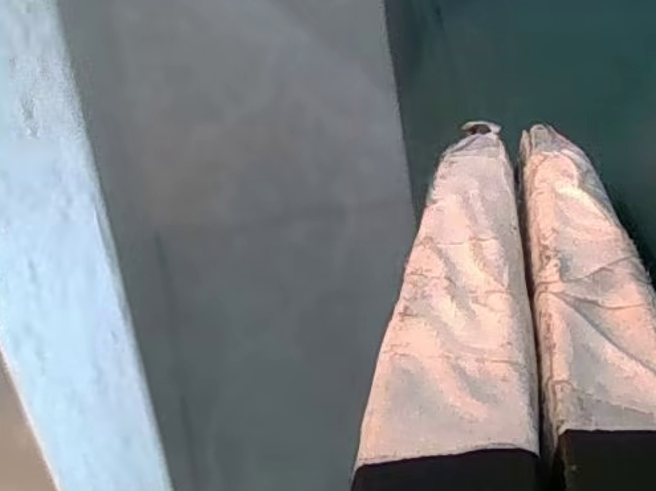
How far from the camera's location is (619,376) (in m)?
0.087

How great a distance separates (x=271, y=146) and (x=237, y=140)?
4.8 centimetres

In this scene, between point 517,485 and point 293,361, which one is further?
point 293,361

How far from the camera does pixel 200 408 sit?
91.5 centimetres

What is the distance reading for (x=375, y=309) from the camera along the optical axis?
101.6cm

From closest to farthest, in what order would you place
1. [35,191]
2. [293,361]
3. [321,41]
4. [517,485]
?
[517,485] < [35,191] < [293,361] < [321,41]

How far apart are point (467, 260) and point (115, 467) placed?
272 millimetres

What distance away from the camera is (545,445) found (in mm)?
86

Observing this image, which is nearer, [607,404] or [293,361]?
[607,404]

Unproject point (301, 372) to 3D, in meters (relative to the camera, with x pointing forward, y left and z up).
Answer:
(0.953, 0.025, -0.137)

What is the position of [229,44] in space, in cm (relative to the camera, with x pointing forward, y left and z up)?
(142.0, 15.4, 32.9)

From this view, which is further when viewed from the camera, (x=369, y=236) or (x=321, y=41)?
(x=321, y=41)

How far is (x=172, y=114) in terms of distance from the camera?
1.281 metres

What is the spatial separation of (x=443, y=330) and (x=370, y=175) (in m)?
1.098

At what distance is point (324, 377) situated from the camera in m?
0.947

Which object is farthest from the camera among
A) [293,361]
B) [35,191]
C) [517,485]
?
[293,361]

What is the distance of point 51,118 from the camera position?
231mm

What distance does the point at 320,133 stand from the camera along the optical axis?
125.5 centimetres

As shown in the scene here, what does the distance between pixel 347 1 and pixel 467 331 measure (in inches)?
59.04

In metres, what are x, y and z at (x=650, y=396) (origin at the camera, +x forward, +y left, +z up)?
(0.084, -0.033, -0.015)

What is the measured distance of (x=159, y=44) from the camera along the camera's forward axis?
1.414 metres

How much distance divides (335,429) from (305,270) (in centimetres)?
23.1
